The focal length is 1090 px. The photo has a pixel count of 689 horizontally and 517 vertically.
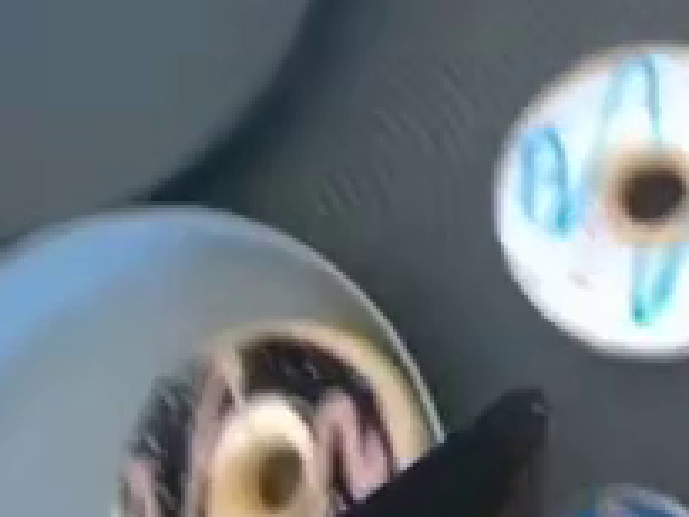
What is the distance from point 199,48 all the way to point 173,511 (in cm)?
15.3

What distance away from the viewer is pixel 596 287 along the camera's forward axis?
266 millimetres

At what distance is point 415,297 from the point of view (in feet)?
1.037

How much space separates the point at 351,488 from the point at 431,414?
2.7 centimetres

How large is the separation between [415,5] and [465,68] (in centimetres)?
2.9

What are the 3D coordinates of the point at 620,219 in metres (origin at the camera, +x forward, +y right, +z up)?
(0.269, 0.069, 0.010)

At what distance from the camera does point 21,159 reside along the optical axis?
0.389 m

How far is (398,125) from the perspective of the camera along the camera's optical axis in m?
0.335

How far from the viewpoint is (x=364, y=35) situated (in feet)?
1.148

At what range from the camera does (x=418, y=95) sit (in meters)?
0.335

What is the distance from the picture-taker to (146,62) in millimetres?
380

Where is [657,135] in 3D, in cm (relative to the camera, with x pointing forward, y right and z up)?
(26.9, 7.9, 3.2)

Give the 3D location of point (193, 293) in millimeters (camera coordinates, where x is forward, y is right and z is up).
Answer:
(341, -41, -10)

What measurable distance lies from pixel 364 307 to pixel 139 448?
0.220ft

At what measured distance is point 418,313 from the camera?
0.314 meters

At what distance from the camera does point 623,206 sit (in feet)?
0.886

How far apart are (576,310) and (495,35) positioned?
0.333ft
